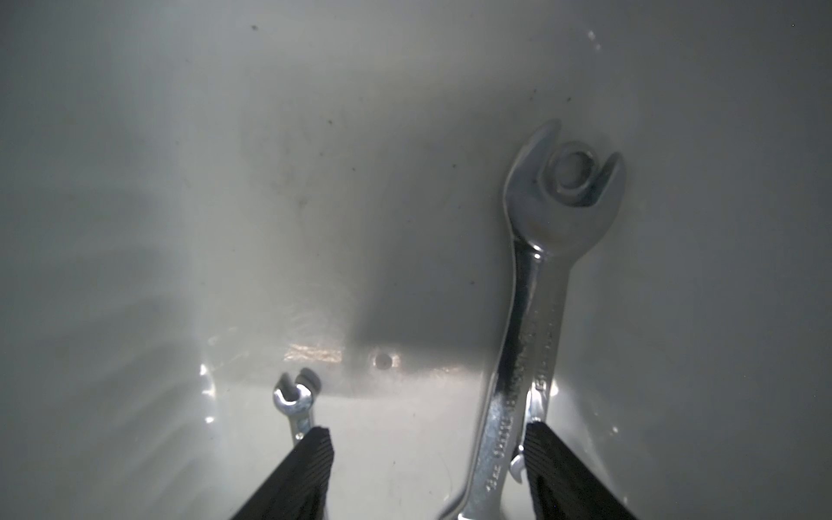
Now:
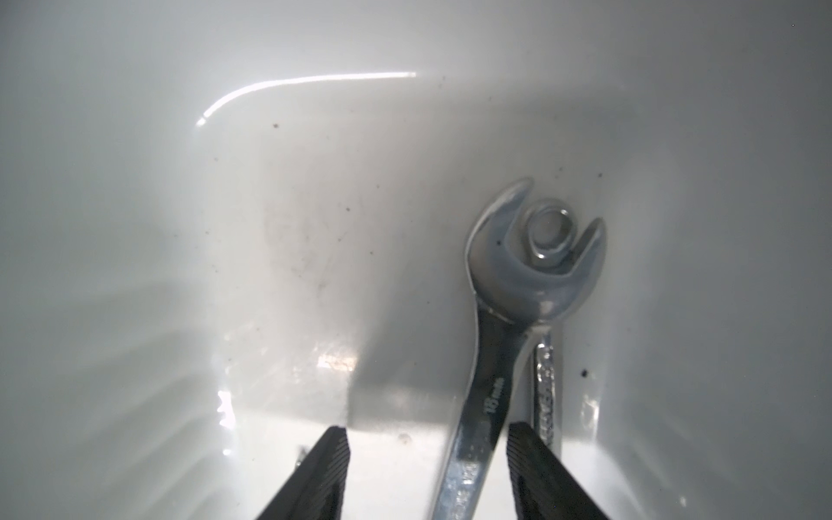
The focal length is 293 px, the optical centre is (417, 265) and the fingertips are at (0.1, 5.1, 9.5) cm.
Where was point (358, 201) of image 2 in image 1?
[341, 114]
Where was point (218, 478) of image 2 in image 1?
[200, 445]
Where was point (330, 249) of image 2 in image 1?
[312, 164]
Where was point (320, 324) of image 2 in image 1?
[301, 245]
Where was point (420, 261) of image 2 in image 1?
[403, 179]
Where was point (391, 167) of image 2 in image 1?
[374, 79]
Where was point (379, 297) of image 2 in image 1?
[362, 215]
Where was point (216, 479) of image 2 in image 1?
[198, 445]
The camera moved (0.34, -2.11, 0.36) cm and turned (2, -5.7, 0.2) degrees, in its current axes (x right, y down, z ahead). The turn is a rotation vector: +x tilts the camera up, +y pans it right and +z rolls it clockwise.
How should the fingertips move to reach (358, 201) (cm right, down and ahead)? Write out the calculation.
Match in image 1: (341, 114)
Lens distortion: small
Without the rotation = (341, 114) rotated by (-2, 5.7, -0.2) degrees = (372, 130)
Parallax in y = 130 − 201 = -71 px
Pixels from centre = 130 − 265 = -135 px
Depth = (focal length × move down − pixels from centre × move ahead) / parallax = (293 × (-2.11) − (-135) × 0.36) / (-71) = (-618.23 − (-48.6)) / (-71) = -569.63 / (-71) = 8.0 cm
Right of the camera = (x − centre x) × depth / focal length = (358 − 417) × 8.0 / 293 = -1.6 cm
Down from the camera = (y − centre y) × depth / focal length = (201 − 265) × 8.0 / 293 = -1.7 cm
Offset = (right, down, depth) − fingertips = (-1.6, -1.7, 8.0) − (0.1, 5.1, 9.5) = (-1.7, -6.8, -1.5) cm
Would the fingertips close on that exact spot? no
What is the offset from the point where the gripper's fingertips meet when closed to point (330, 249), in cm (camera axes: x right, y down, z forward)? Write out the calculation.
Match in image 1: (312, 164)
Lens distortion: small
Without the rotation = (312, 164) rotated by (-2, 5.7, -0.2) degrees = (345, 178)
Parallax in y = 178 − 249 = -71 px
Pixels from centre = 178 − 265 = -87 px
Depth = (focal length × move down − pixels from centre × move ahead) / parallax = (293 × (-2.11) − (-87) × 0.36) / (-71) = (-618.23 − (-31.32)) / (-71) = -586.91 / (-71) = 8.3 cm
Right of the camera = (x − centre x) × depth / focal length = (330 − 417) × 8.3 / 293 = -2.5 cm
Down from the camera = (y − centre y) × depth / focal length = (249 − 265) × 8.3 / 293 = -0.5 cm
Offset = (right, down, depth) − fingertips = (-2.5, -0.5, 8.3) − (0.1, 5.1, 9.5) = (-2.6, -5.6, -1.2) cm
Would the fingertips close on that exact spot? no
